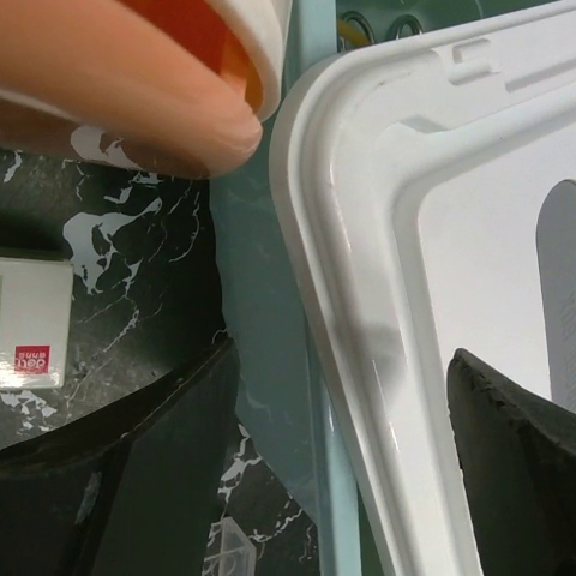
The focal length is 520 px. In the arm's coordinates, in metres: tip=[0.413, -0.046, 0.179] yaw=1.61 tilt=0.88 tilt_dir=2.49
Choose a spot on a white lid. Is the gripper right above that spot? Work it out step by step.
White lid: at (463, 119)
Spot straight below the gripper: (337, 354)
Gap right in the picture ≈ 0.046 m
Gap up in the picture ≈ 0.066 m
Picture right, in the arm's axes = (cos(yaw), sin(yaw)) = (cos(1.61), sin(1.61)) = (-0.039, 0.999)
Picture up, in the arm's axes = (-sin(yaw), cos(yaw)) = (-0.999, -0.039)
Move = gap right × picture right + gap up × picture up = 0.046 × (-0.039, 0.999) + 0.066 × (-0.999, -0.039) = (-0.068, 0.043) m
New position = tip + move = (0.413, -0.046) + (-0.068, 0.043) = (0.345, -0.003) m
Distance to move = √((-0.068)² + 0.043²) = 0.080 m
Lined up (within 0.02 m)? 0.080 ≥ 0.02, so no
